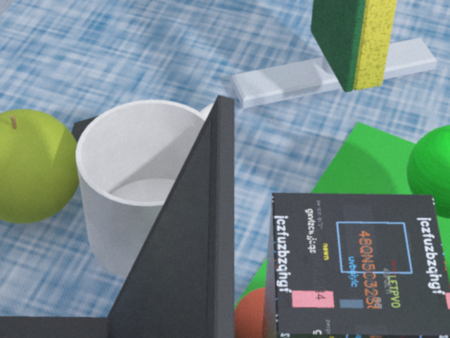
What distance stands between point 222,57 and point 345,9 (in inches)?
6.49

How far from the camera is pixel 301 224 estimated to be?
388mm

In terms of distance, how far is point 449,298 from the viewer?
36.3 cm

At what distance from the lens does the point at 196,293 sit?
376mm

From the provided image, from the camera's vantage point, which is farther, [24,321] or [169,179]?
[169,179]

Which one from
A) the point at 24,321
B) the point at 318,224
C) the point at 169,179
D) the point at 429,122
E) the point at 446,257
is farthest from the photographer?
the point at 429,122

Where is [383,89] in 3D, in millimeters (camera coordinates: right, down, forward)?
(124, -62, 723)

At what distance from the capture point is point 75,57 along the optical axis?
745 mm

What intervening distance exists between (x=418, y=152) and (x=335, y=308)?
8.33 inches

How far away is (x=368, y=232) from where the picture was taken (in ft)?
1.265

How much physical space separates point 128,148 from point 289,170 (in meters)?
0.119

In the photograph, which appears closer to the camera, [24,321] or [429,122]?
[24,321]

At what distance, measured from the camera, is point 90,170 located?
60.0cm

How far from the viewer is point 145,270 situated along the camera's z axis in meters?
0.484

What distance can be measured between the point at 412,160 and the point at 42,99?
302 millimetres

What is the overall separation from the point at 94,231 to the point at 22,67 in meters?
0.209

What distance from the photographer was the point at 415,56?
0.728 m

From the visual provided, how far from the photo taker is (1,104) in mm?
707

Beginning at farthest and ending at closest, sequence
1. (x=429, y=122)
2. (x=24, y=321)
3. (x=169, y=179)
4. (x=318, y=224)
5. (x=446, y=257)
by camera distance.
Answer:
(x=429, y=122)
(x=169, y=179)
(x=446, y=257)
(x=24, y=321)
(x=318, y=224)

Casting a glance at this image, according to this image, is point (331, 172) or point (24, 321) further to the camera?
point (331, 172)

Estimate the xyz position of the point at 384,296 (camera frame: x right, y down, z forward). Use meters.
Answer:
(0.063, 0.050, 0.363)

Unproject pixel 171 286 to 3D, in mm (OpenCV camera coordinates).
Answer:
(-24, 53, 419)

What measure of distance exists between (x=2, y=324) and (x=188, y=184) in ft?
0.613
